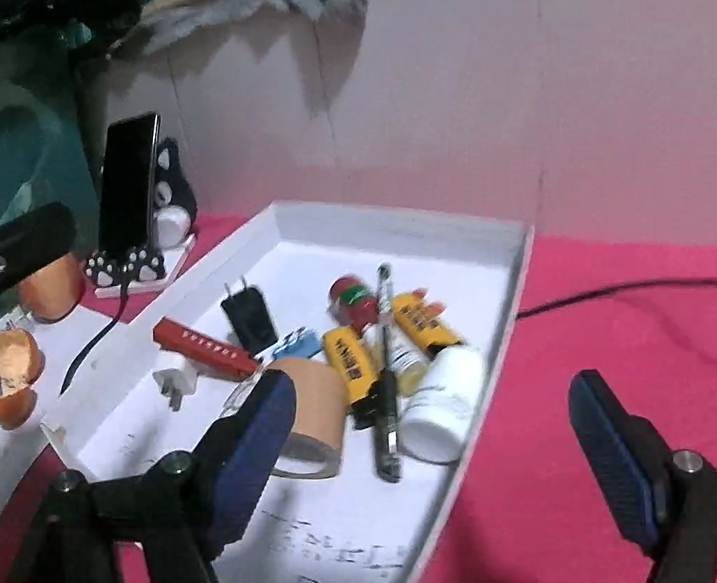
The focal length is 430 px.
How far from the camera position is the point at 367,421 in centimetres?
23.9

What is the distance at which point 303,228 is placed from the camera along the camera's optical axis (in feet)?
1.364

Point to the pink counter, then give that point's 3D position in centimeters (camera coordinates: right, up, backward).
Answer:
(713, 414), at (21.0, -8.2, -18.6)

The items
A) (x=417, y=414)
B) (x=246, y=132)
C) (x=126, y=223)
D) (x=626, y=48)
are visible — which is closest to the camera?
(x=417, y=414)

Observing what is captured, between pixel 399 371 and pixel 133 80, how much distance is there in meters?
0.476

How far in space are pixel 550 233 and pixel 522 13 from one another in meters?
0.203

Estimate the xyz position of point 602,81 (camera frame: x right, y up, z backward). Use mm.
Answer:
(192, 169, -274)

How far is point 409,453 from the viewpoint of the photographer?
22.3 centimetres

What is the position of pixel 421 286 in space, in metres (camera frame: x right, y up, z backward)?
(0.050, 0.003, -0.339)

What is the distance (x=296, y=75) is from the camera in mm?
370

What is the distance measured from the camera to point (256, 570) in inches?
7.09

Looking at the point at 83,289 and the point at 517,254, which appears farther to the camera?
the point at 83,289

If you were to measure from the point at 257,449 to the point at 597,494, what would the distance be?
0.181 metres

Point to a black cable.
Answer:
(679,284)

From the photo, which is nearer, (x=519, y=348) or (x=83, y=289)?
(x=519, y=348)

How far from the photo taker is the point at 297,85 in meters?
0.376

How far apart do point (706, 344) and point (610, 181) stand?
168 millimetres

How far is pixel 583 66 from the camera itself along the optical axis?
0.273 m

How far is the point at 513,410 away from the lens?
237mm
